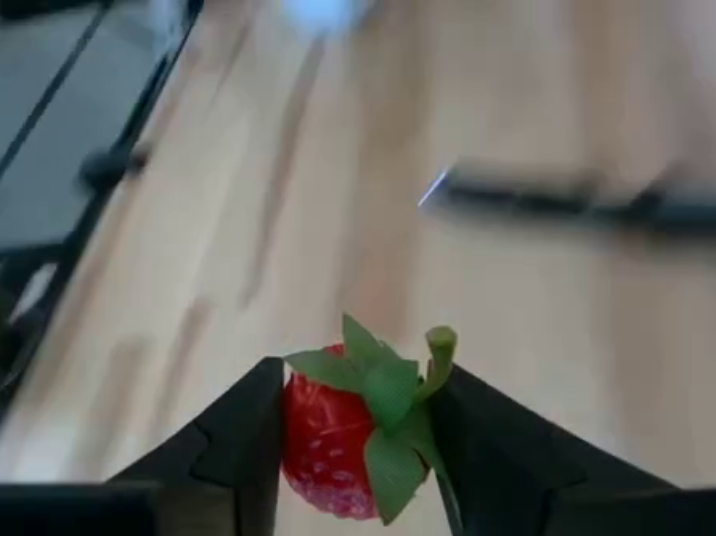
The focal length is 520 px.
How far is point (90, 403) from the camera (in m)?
0.301
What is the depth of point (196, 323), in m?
0.311
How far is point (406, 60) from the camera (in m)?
0.388
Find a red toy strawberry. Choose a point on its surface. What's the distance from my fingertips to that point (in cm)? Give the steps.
Where the fingertips would meet: pixel (358, 379), depth ≈ 10.9 cm
Red toy strawberry: pixel (362, 451), depth ≈ 8.9 cm
Ahead = object depth − fingertip depth = 8.9 − 10.9 = -2.0 cm
Right of the fingertips ≈ -0.1 cm
Down from the fingertips ≈ 0.9 cm
Distance = √(ahead² + right² + down²) = √((-2.0)² + (-0.1)² + 0.9²) = 2.2 cm
